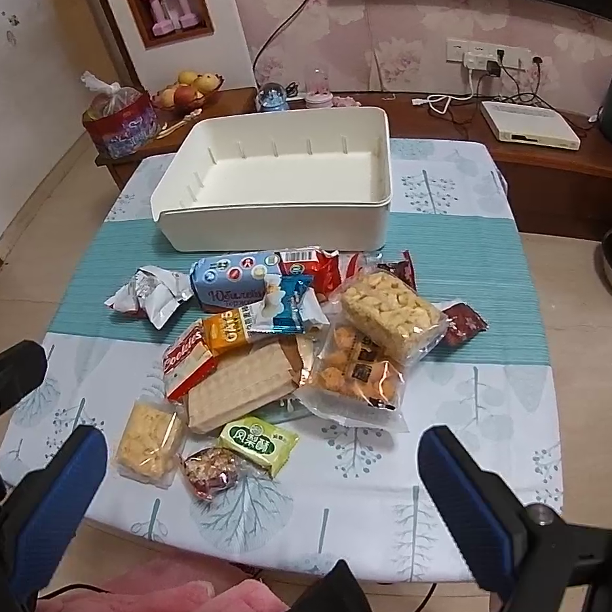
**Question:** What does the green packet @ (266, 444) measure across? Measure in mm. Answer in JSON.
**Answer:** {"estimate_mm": 40}

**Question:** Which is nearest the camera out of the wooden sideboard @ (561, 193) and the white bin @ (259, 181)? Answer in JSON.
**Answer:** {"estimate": "white bin"}

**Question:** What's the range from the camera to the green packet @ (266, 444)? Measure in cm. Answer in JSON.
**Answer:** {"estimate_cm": 36.2}

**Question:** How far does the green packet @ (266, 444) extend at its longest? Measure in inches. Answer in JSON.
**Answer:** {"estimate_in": 2.5}

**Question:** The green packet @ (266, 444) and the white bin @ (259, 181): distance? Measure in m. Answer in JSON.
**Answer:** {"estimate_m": 0.425}

